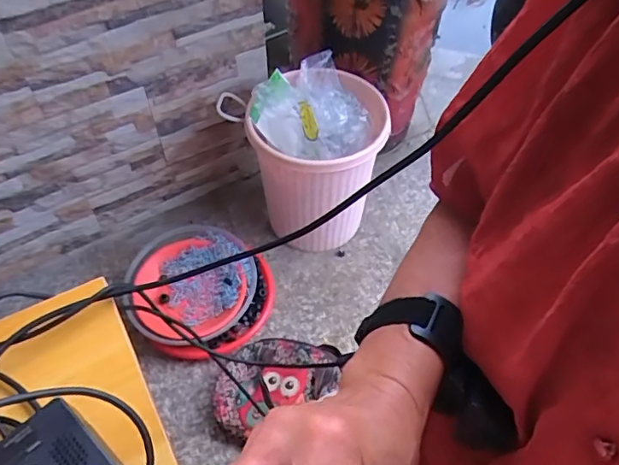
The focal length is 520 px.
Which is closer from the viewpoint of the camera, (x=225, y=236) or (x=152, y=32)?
(x=152, y=32)

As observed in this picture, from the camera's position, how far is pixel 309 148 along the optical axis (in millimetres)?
932

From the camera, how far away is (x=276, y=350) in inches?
35.72

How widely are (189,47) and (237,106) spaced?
14.8 cm

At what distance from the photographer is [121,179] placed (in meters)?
1.022

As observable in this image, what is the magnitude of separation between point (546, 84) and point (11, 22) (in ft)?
2.332

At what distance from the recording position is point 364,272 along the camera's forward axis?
1079mm

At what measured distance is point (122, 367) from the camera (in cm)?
41.1

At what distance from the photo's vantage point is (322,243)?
1088 millimetres

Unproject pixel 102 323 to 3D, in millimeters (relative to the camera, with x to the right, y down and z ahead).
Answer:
(-169, 75, 431)

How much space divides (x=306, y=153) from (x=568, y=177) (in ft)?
2.314

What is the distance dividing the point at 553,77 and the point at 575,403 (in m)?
0.156

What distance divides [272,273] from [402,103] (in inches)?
19.15

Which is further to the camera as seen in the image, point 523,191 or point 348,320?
point 348,320

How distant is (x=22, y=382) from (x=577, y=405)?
1.242 feet

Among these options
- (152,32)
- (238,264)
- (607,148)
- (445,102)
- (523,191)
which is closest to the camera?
(607,148)

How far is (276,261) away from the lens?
1067mm

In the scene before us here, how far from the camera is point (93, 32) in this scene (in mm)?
794

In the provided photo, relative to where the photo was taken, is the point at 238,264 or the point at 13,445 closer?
the point at 13,445

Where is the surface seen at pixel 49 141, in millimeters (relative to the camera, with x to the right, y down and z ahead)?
(-431, -151, 871)

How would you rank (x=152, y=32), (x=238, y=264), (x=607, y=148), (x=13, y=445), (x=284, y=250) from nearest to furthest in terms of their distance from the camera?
1. (x=607, y=148)
2. (x=13, y=445)
3. (x=152, y=32)
4. (x=238, y=264)
5. (x=284, y=250)

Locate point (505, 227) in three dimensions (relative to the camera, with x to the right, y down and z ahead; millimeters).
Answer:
(112, -3, 300)

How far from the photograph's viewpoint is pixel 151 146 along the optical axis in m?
1.003
